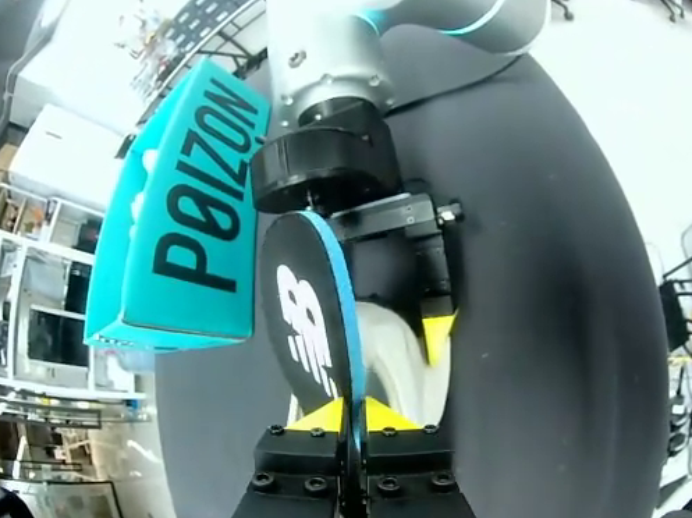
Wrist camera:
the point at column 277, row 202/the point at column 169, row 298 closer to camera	point at column 277, row 202
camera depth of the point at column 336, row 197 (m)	0.168
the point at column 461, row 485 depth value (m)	0.162
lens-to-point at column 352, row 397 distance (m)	0.106
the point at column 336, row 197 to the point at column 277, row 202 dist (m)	0.034
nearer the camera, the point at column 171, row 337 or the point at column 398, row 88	point at column 171, row 337
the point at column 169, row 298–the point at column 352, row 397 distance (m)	0.217
